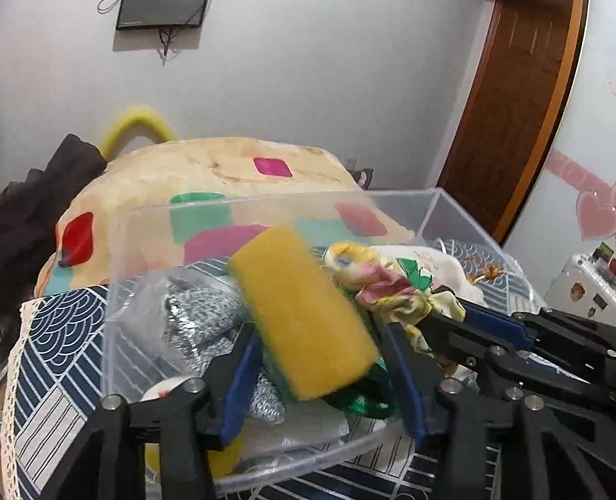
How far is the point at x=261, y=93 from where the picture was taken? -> 1305 mm
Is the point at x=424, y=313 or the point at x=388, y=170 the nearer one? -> The point at x=424, y=313
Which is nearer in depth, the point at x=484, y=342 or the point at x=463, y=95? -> The point at x=484, y=342
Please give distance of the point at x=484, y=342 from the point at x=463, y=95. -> 2348 mm
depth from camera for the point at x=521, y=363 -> 83 mm
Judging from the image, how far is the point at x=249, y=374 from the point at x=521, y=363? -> 102 mm
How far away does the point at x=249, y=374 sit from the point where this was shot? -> 91 mm
